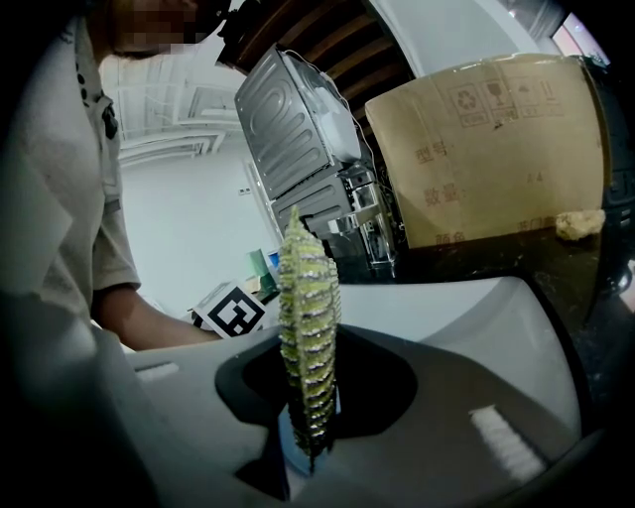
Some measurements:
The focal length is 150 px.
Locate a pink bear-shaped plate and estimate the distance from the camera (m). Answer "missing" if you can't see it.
missing
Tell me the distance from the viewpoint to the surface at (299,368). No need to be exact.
approximately 0.06 meters
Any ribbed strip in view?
yes
